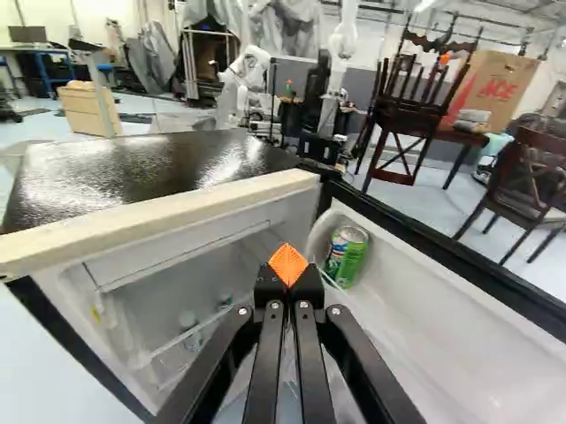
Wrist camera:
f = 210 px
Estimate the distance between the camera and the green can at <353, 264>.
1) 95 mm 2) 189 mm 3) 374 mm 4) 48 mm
3
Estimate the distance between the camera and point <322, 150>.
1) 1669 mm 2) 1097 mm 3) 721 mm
1
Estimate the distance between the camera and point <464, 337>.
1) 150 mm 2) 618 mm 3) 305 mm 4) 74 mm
3
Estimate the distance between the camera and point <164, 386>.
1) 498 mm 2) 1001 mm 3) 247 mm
1
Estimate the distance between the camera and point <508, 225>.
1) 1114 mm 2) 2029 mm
2
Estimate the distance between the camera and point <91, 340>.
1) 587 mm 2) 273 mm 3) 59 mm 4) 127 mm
2
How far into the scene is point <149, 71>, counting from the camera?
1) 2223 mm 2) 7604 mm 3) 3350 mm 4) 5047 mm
4
